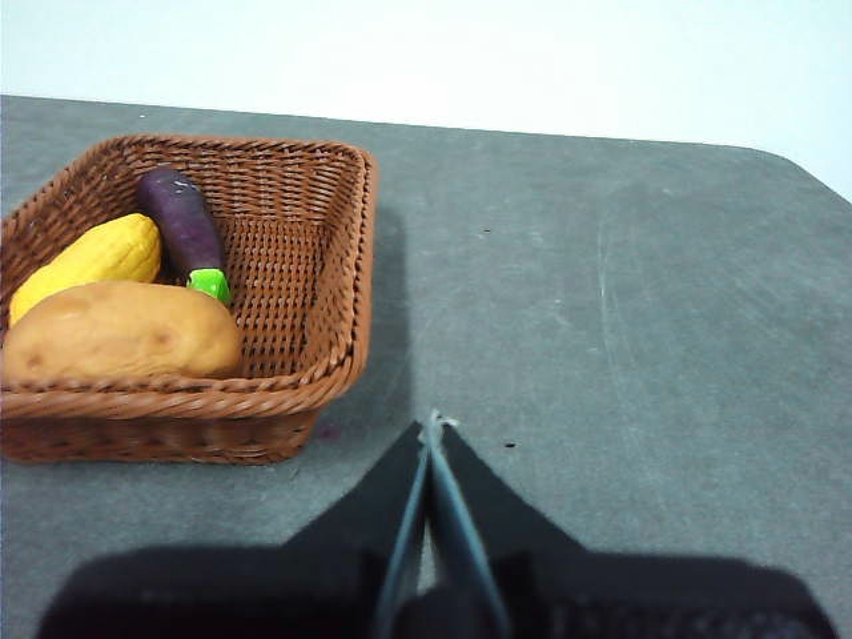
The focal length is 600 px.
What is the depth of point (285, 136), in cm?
64.6
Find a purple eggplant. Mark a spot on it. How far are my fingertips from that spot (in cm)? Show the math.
Where the fingertips would meet: pixel (436, 433), depth ≈ 13.4 cm
Purple eggplant: pixel (184, 226), depth ≈ 35.4 cm
Forward = object depth - fingertip depth = 35.4 - 13.4 = 22.0 cm
Right of the fingertips ≈ -14.8 cm
Down from the fingertips ≈ -7.9 cm
Distance = √(forward² + right² + down²) = √(22.0² + (-14.8)² + (-7.9)²) = 27.7 cm
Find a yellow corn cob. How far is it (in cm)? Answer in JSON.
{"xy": [91, 262], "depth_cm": 29.9}
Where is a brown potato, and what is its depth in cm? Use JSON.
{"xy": [123, 334], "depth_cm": 23.7}
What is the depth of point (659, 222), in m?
0.53
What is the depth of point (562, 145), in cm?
69.0
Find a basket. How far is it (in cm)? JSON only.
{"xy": [313, 268], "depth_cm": 40.0}
